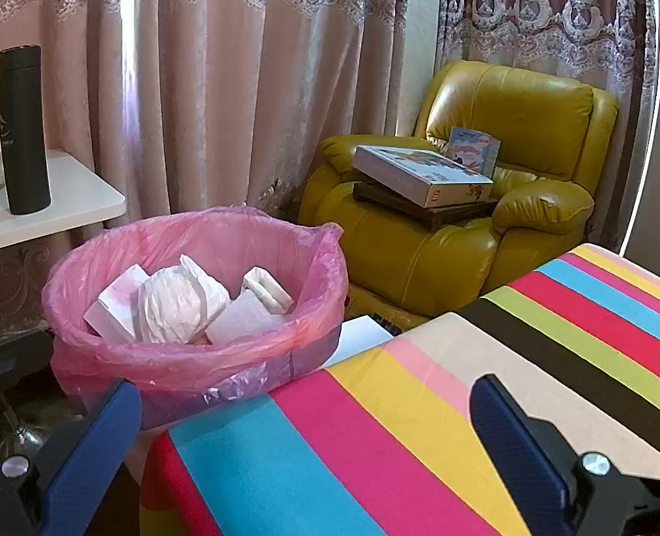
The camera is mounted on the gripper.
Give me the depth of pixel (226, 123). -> Maybe 45.0 in.
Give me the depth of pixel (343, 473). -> Maybe 7.5 in.
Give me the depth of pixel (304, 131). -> Maybe 57.2 in.
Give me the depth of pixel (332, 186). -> Maybe 52.1 in.
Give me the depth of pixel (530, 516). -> Maybe 2.8 in.
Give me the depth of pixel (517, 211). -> Maybe 37.2 in.
